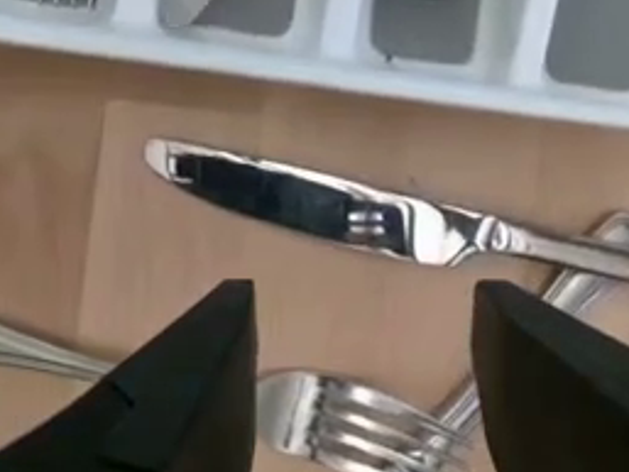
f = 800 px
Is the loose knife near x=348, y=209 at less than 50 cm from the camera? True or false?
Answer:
true
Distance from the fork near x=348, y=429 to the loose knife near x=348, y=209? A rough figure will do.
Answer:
7 cm
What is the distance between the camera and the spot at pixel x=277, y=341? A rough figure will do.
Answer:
26 cm
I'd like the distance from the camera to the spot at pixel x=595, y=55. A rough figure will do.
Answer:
26 cm
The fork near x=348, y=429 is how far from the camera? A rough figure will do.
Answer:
26 cm
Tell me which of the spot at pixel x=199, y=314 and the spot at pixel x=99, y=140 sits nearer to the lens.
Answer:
the spot at pixel x=199, y=314
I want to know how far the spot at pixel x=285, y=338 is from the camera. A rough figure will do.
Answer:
26 cm
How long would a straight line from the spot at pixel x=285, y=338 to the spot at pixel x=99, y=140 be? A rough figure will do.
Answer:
9 cm
